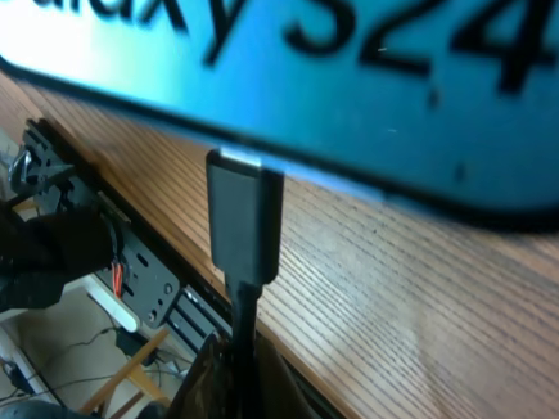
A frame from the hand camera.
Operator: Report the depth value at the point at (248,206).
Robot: Looks like 79 millimetres.
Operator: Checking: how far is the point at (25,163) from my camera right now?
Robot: 429 millimetres, roughly.
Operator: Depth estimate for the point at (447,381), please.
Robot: 290 millimetres.
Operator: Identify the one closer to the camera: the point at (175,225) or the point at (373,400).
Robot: That would be the point at (373,400).
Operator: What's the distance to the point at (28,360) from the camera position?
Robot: 2395 millimetres, roughly.
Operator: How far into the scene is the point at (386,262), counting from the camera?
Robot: 291 millimetres from the camera.
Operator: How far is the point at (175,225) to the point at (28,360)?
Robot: Close to 2618 millimetres.
